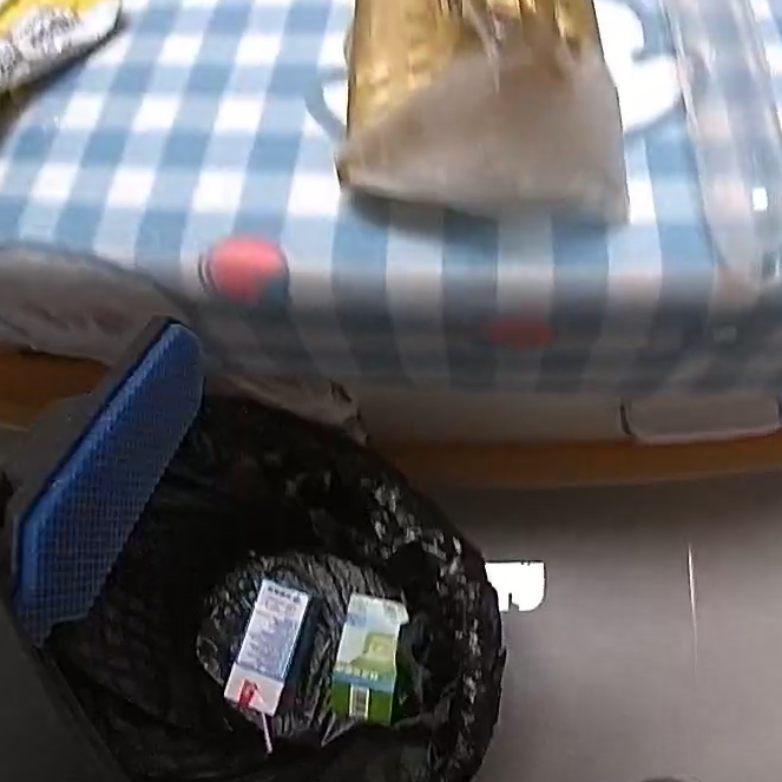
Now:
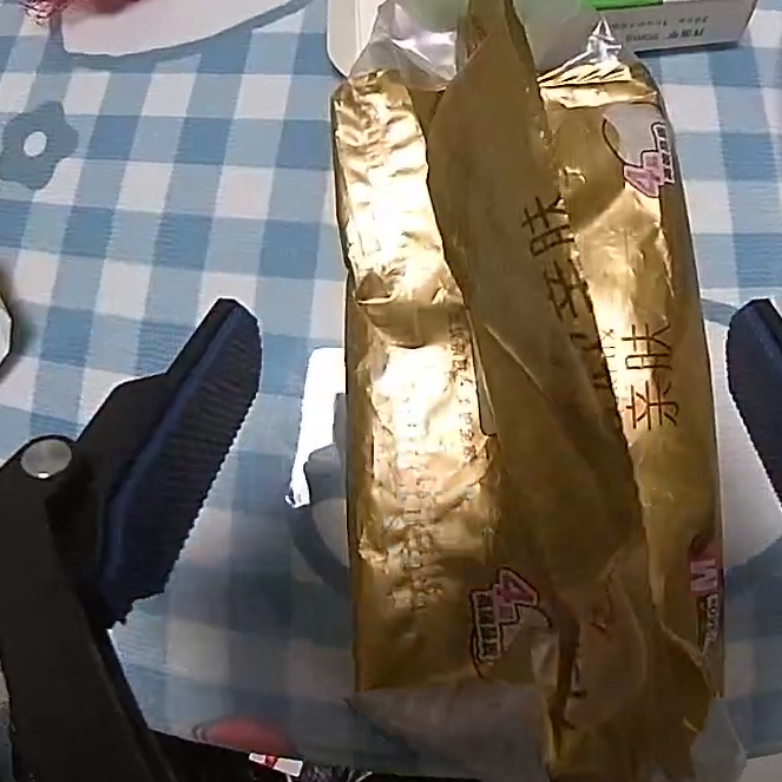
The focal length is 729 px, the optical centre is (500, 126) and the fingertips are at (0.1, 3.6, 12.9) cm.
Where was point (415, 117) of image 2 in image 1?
out of view
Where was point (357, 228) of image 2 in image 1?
out of view
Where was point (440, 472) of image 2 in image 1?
[416, 37]
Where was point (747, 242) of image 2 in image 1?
out of view
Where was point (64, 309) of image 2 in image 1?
[157, 8]
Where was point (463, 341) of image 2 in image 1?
out of view
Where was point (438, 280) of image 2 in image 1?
out of view
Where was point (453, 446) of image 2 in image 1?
[426, 26]
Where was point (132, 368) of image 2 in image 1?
[204, 31]
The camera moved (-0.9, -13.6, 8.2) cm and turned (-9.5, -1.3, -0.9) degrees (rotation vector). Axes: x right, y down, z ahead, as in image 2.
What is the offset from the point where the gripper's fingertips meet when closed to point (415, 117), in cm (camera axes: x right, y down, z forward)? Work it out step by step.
In image 1: out of view, so can't triangulate
Estimated depth ≈ 16.9 cm
Right of the camera = (x - centre x) × depth / focal length = (415 - 500) × 16.9 / 729 = -2.0 cm
Down from the camera = (y - centre y) × depth / focal length = (117 - 126) × 16.9 / 729 = -0.2 cm
Offset = (right, down, depth) - fingertips = (-2.0, -0.2, 16.9) - (0.1, 3.6, 12.9) = (-2.1, -3.8, 4.0) cm
Would the fingertips close on that exact spot? no
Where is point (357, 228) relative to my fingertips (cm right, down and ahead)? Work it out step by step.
In image 1: out of view, so can't triangulate
Estimated depth ≈ 16.4 cm
Right of the camera = (x - centre x) × depth / focal length = (357 - 500) × 16.4 / 729 = -3.2 cm
Down from the camera = (y - centre y) × depth / focal length = (228 - 126) × 16.4 / 729 = 2.3 cm
Offset = (right, down, depth) - fingertips = (-3.2, 2.3, 16.4) - (0.1, 3.6, 12.9) = (-3.3, -1.3, 3.5) cm
Would the fingertips close on that exact spot? no
